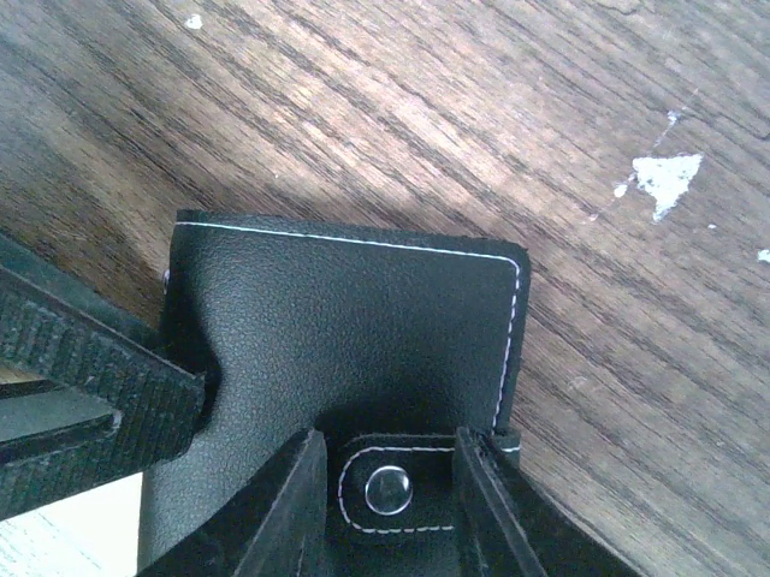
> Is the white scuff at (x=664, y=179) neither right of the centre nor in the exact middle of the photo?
no
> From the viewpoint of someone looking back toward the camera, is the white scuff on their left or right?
left
